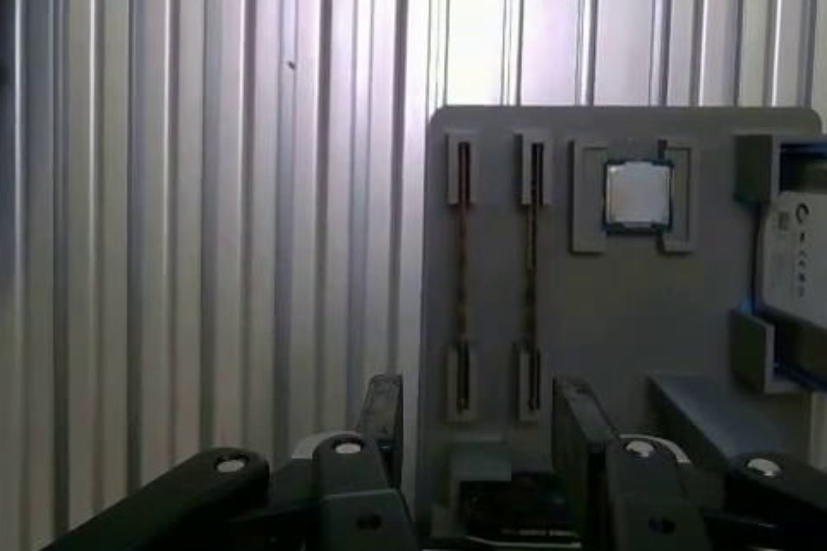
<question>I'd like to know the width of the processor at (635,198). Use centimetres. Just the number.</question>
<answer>3.4</answer>
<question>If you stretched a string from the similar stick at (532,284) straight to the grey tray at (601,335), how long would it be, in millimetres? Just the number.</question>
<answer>47</answer>
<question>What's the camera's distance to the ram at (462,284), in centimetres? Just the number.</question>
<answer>35.4</answer>
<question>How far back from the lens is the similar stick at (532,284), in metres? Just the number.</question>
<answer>0.353</answer>
